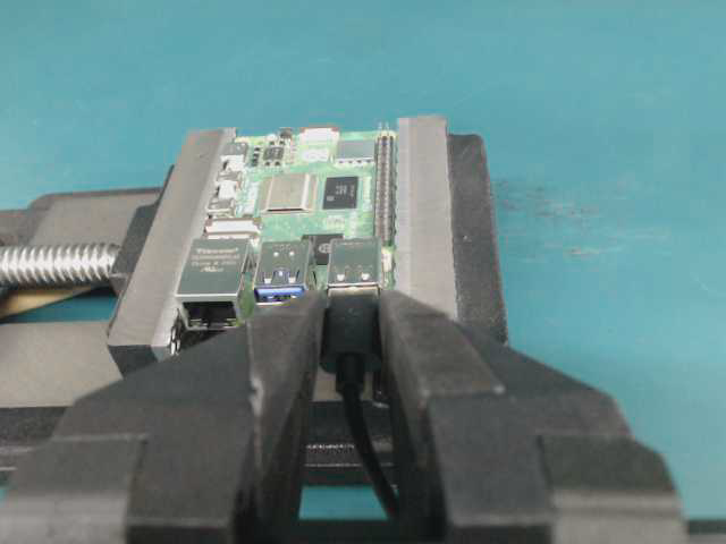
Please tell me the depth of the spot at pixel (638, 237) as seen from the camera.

11.0 inches

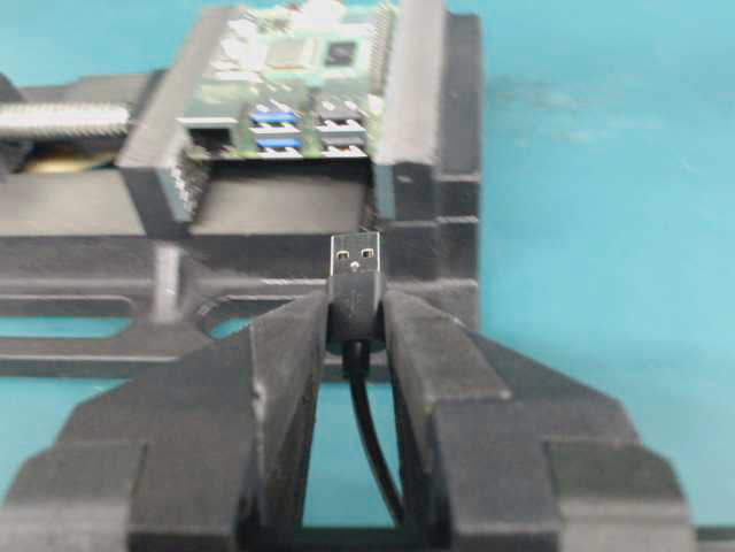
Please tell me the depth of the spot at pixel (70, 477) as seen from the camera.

2.8 inches

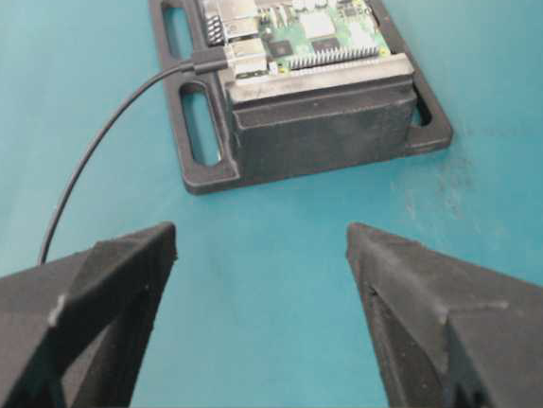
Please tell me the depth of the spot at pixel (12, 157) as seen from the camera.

14.5 inches

